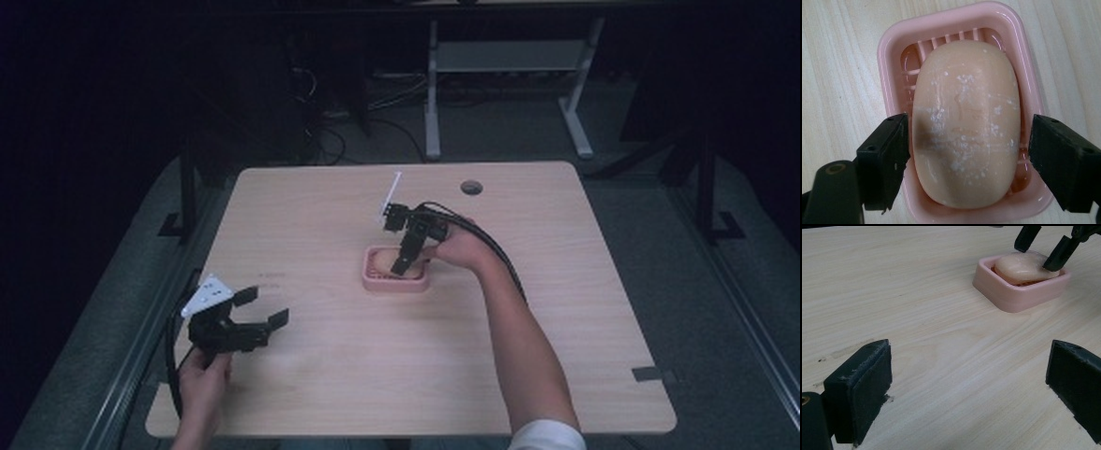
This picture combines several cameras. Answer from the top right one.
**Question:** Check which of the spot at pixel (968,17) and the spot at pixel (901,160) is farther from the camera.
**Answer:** spot at pixel (968,17)

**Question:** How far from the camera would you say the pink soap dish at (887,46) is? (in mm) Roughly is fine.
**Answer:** 111

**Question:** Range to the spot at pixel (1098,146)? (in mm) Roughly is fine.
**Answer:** 135

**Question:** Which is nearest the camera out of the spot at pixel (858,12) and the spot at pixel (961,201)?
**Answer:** spot at pixel (961,201)

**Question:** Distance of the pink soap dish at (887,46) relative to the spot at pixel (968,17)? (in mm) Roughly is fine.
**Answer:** 47

